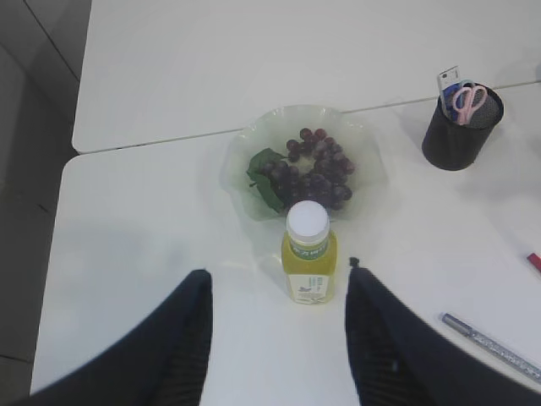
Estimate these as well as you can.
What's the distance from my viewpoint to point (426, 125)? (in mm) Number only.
680
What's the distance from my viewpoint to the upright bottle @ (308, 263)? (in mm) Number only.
433
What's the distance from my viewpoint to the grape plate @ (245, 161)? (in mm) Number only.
626
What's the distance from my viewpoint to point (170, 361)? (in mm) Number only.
78
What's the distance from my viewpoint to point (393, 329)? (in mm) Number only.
85
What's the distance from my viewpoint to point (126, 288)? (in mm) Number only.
591
